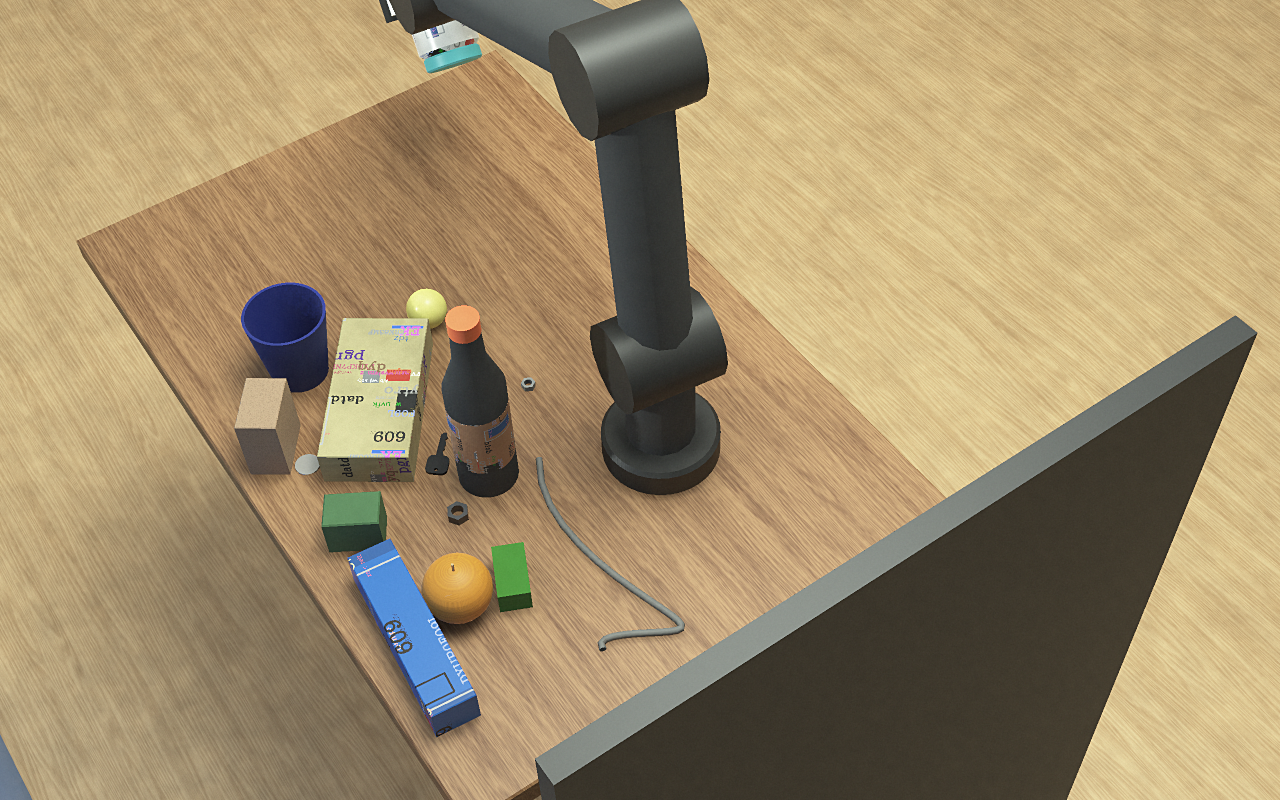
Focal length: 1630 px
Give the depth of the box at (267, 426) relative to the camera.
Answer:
1.6 m
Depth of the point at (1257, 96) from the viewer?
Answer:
2.9 m
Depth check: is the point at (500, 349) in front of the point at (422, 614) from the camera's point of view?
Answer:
no
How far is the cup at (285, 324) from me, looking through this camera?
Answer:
1.7 m
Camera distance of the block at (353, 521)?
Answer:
1.5 m
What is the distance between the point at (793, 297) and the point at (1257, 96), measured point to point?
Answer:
1.0 m
